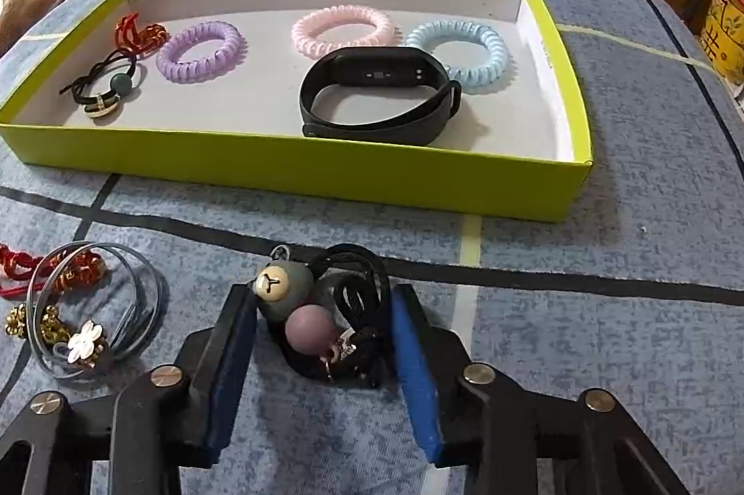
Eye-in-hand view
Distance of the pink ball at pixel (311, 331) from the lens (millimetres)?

Roughly 110 millimetres from the viewpoint.

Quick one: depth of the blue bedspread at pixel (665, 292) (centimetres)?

Around 10.6 centimetres.

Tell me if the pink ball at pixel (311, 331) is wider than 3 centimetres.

No

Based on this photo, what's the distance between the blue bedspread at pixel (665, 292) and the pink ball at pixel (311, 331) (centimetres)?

approx 12.6 centimetres

